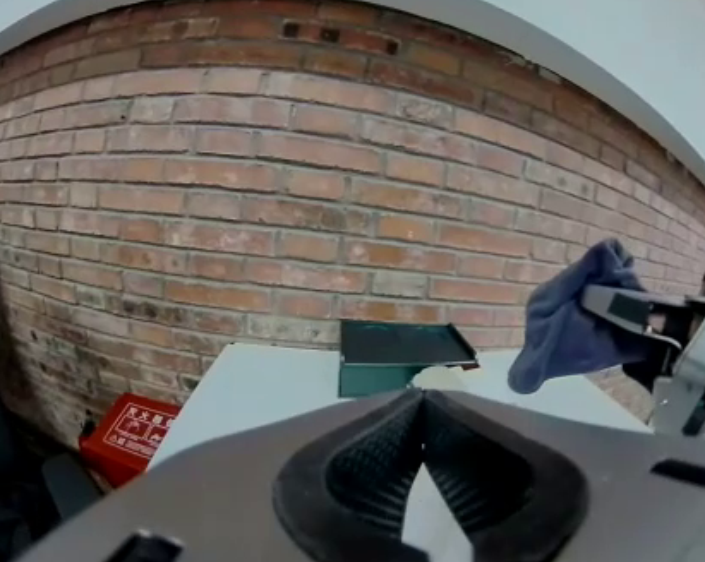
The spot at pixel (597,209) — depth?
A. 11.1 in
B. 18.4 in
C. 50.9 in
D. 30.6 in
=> B.
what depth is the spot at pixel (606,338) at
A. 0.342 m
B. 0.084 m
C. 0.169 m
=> C.
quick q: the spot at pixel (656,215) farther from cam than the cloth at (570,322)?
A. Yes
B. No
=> A.
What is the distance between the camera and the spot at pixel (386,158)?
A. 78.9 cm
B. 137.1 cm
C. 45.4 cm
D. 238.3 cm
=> C.
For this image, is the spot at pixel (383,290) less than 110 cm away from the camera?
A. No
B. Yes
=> B.
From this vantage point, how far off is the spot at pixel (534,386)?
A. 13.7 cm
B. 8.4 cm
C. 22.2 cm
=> C.
